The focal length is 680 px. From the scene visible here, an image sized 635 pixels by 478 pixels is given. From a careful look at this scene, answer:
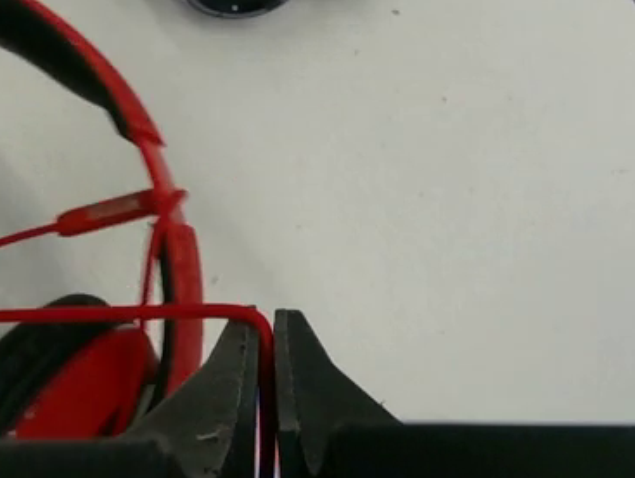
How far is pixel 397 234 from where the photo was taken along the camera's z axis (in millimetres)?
457

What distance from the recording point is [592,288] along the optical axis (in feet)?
1.70

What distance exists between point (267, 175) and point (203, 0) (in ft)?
0.37

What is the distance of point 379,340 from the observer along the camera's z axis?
1.452ft

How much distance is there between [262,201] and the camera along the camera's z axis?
422 mm

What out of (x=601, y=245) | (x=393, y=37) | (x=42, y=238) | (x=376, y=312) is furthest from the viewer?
(x=601, y=245)

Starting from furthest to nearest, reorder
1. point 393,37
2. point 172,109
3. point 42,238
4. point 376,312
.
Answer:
point 393,37, point 376,312, point 172,109, point 42,238

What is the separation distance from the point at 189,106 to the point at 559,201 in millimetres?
283

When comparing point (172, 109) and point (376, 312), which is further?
point (376, 312)

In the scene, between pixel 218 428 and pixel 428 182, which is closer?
pixel 218 428

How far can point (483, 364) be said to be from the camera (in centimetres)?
47.2

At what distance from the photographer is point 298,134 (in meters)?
0.44

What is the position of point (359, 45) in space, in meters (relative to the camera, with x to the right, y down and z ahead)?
(0.028, -0.132, 0.463)

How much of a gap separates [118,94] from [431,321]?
0.32 metres

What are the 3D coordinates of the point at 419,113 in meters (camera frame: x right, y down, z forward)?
(0.071, -0.088, 0.476)

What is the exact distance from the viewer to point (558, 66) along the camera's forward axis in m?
0.53

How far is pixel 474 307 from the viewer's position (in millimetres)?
474

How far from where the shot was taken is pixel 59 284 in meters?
0.37

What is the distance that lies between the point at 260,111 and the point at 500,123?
0.609 ft

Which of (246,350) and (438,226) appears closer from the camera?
(246,350)

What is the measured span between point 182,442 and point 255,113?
0.37m

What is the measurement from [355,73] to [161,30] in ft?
0.43

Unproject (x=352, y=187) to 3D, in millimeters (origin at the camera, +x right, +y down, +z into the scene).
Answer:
(22, -34, 448)
